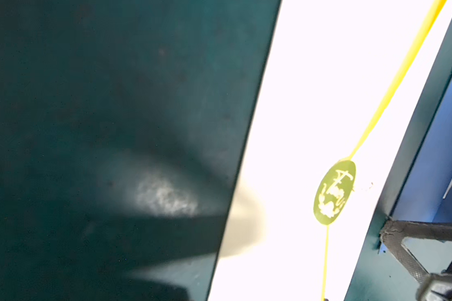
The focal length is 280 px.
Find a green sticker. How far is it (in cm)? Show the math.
Location: (336, 187)
Edge pixels: (318, 221), (349, 160)
Span in pixels = √((349 − 318)² + (221 − 160)²) = 68 px
Physical span ≈ 3.1 cm
Depth = focal length × physical span / span in pixels = 280 × 3.1 / 68 = 12.8 cm
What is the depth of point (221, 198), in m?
0.086
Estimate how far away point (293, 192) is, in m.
0.109
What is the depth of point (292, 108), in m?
0.092
